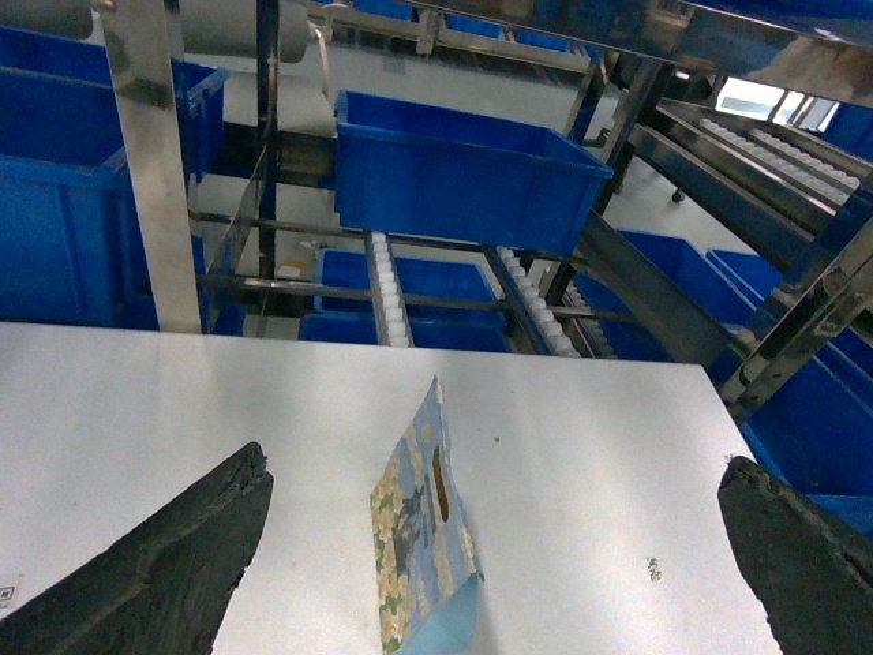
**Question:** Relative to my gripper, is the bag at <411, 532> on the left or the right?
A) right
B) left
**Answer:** B)

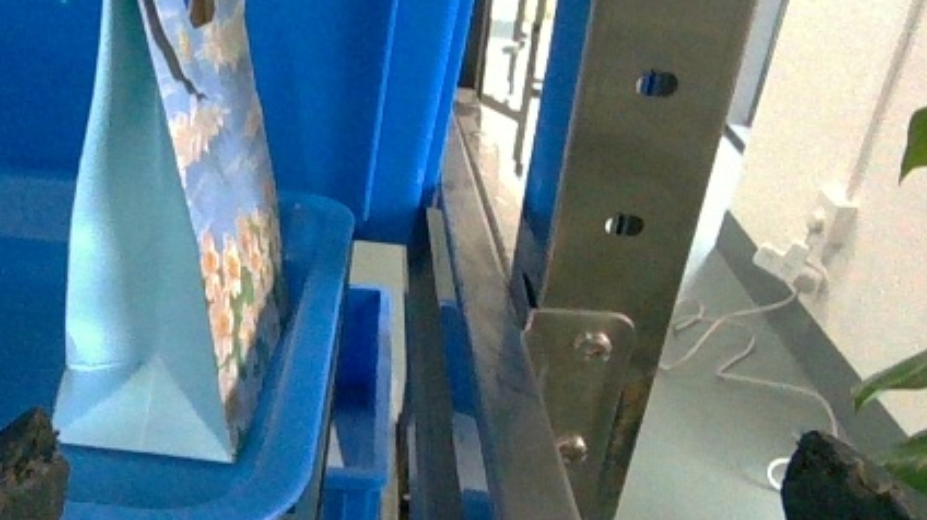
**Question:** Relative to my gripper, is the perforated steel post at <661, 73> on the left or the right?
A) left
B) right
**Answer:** B)

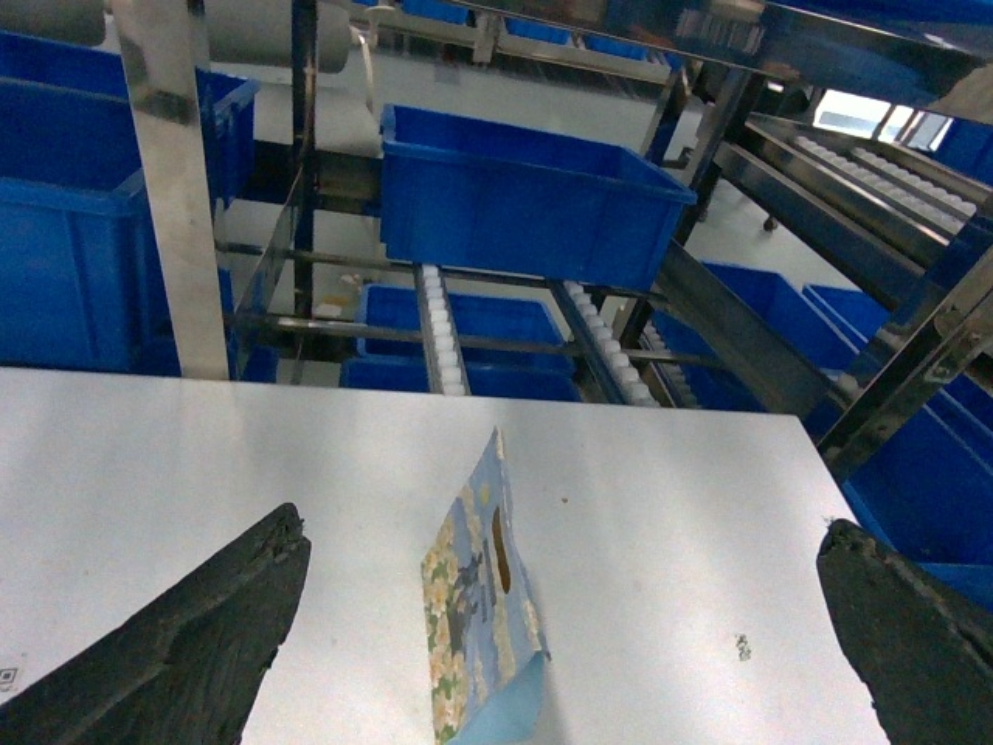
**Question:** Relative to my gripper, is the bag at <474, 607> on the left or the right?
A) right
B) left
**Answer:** B)

